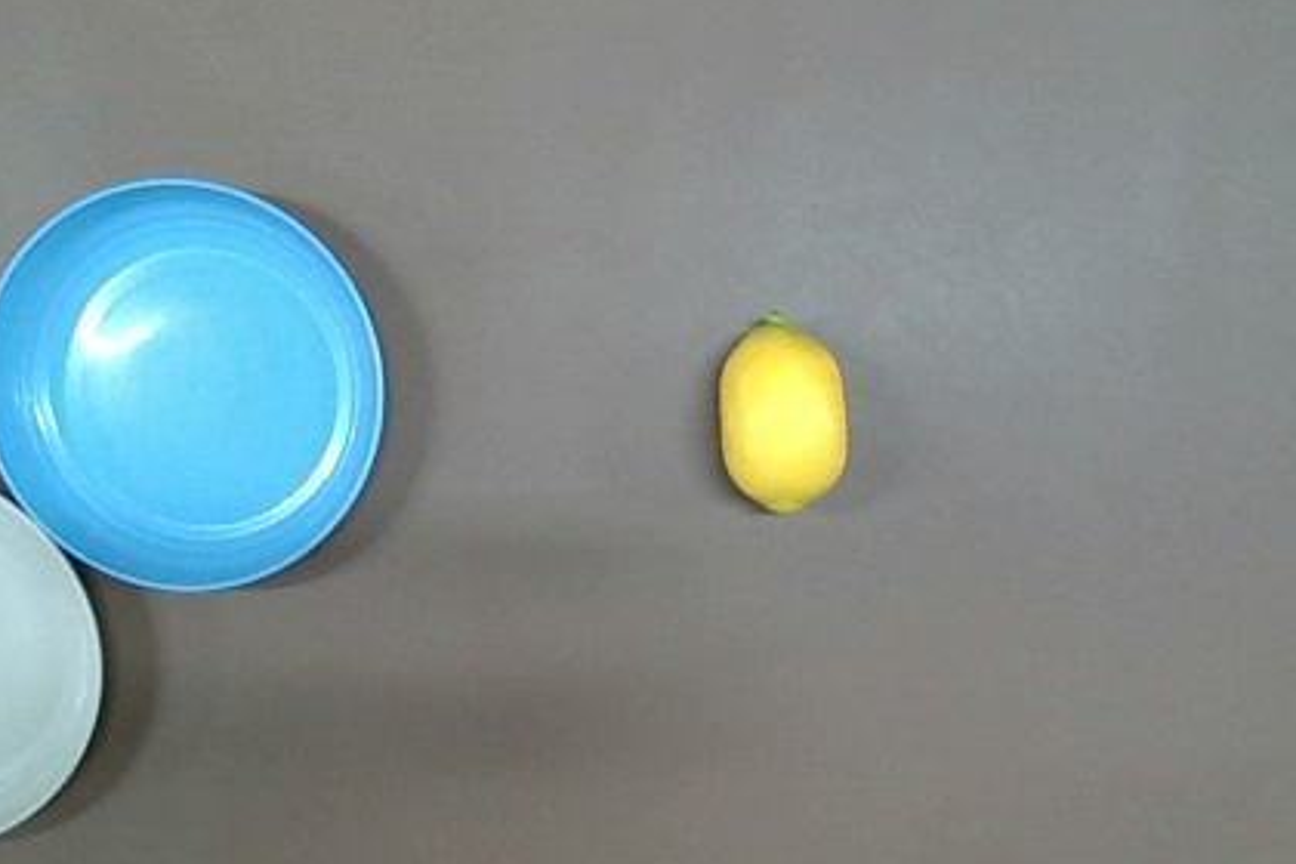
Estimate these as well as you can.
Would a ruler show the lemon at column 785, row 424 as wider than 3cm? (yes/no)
yes

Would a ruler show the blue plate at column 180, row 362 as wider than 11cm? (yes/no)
yes

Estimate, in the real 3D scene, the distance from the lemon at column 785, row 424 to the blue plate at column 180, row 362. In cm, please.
roughly 29.8cm

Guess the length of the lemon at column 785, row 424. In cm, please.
roughly 8.8cm

